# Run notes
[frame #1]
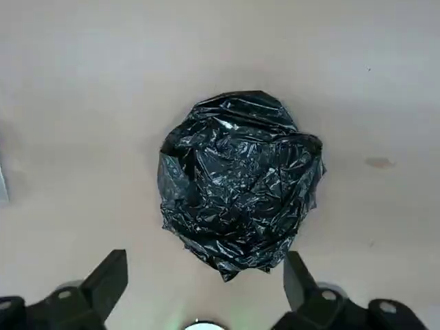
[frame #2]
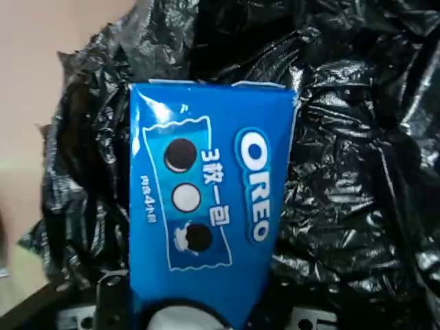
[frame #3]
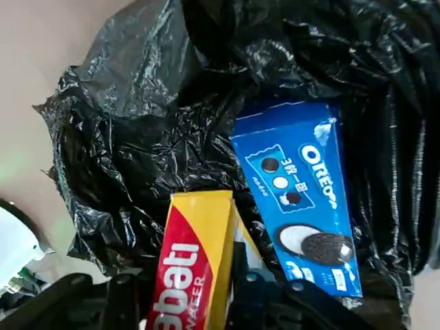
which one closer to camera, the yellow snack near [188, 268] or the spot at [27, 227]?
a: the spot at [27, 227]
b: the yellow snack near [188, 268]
b
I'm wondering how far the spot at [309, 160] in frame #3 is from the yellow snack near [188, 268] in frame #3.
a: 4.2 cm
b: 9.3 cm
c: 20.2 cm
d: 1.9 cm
b
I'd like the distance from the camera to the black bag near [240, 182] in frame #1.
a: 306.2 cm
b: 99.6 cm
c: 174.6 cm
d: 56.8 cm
d
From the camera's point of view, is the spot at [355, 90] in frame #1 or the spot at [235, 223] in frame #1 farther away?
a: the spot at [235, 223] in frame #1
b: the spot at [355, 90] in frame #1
a
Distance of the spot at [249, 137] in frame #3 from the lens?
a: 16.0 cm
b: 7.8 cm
a
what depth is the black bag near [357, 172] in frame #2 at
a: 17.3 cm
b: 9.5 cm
a
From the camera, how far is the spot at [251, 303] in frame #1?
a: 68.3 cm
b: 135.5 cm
a
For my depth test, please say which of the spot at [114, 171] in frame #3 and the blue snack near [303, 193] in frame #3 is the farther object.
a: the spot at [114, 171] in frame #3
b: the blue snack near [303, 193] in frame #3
a
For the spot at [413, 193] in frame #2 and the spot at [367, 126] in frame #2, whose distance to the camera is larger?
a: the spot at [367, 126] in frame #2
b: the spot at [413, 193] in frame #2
a
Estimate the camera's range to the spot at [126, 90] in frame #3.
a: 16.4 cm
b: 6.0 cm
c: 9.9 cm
a
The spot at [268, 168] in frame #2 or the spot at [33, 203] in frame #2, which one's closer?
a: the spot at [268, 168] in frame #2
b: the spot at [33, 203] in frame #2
a
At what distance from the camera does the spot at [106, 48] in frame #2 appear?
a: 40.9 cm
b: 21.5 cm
b
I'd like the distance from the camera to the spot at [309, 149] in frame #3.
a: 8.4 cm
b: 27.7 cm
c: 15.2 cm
c
